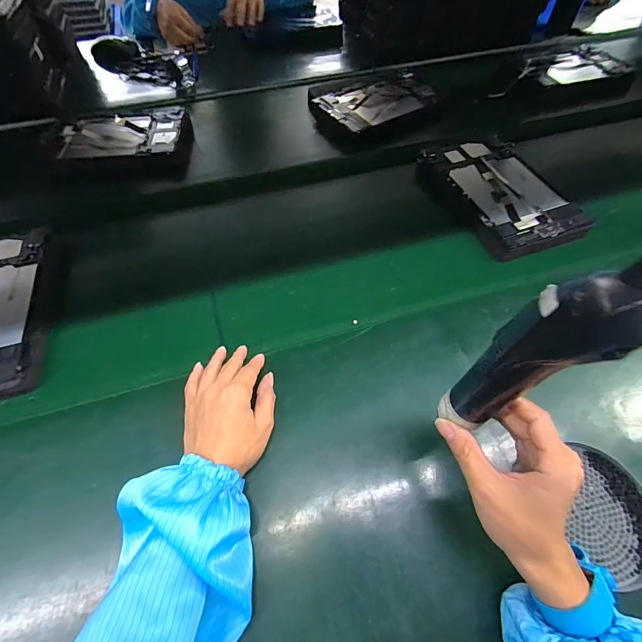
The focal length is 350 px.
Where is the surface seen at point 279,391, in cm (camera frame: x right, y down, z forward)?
(-4.5, 7.6, 37.6)

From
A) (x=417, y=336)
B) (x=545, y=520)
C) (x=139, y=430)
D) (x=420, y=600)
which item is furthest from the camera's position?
(x=417, y=336)

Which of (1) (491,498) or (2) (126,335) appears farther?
(2) (126,335)

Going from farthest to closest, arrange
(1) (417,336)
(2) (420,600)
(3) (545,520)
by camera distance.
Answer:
(1) (417,336), (2) (420,600), (3) (545,520)

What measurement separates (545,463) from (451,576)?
14.4cm

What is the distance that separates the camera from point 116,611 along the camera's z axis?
24.3cm

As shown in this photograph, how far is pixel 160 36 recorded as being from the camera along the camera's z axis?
0.85m

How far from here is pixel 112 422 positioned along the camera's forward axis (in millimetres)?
360

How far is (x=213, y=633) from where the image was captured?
0.27 metres

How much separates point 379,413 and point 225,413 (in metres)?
0.16

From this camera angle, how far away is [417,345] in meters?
0.40

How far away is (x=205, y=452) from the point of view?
307 mm

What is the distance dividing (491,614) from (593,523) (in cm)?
12.3

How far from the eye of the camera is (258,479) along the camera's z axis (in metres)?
0.33

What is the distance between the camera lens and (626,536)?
0.31 metres

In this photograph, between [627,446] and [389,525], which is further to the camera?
[627,446]

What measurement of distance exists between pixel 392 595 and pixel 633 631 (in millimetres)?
159

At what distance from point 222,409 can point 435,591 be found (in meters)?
0.24

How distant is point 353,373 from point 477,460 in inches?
6.42

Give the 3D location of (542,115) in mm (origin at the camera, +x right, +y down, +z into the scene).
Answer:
(429, -399, 673)

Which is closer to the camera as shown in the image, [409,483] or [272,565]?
[272,565]

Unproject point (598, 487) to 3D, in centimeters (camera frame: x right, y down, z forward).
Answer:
(26.0, 15.6, 32.4)

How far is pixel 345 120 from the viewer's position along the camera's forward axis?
2.057 ft
